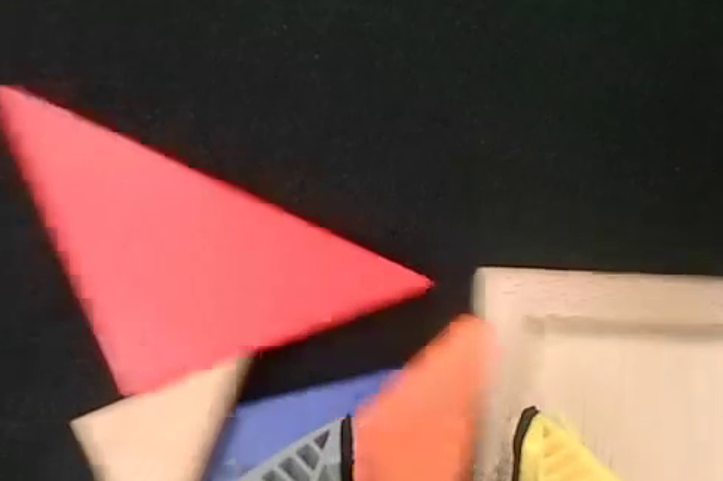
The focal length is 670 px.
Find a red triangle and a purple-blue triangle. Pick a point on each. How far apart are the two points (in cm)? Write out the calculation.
Red triangle: at (192, 275), depth ≈ 14.0 cm
Purple-blue triangle: at (265, 426), depth ≈ 14.6 cm
Gap across the image ≈ 3.5 cm
Depth gap = 14.6 - 14.0 = 0.6 cm
Straight-line distance = sqrt(gap across the image^2 + depth gap^2) = sqrt(3.5^2 + 0.6^2) = 3.6 cm
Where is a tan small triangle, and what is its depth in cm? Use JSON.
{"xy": [146, 443], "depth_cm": 13.8}
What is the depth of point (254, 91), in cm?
14.6
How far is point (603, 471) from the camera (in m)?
0.11
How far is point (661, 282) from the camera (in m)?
0.16
